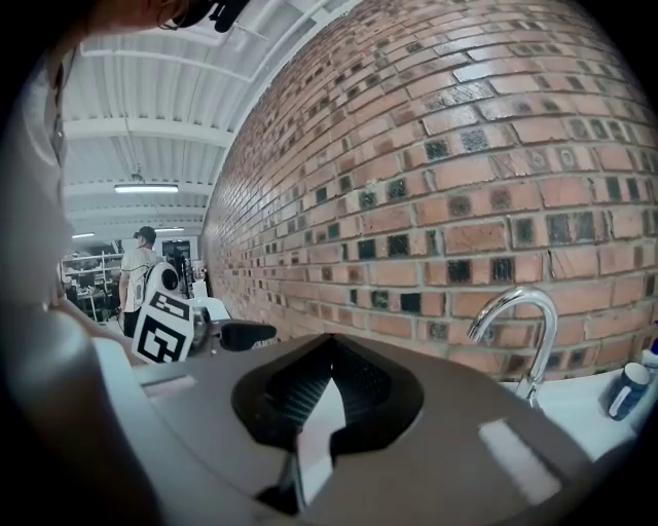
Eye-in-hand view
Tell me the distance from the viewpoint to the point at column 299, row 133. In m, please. 0.507 meters.
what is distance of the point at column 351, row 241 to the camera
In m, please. 0.399 meters.
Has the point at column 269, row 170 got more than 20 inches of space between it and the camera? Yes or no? Yes.
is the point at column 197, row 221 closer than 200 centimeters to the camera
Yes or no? No.
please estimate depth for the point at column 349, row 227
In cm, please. 39.8 centimeters.
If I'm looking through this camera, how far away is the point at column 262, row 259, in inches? 30.8 inches.
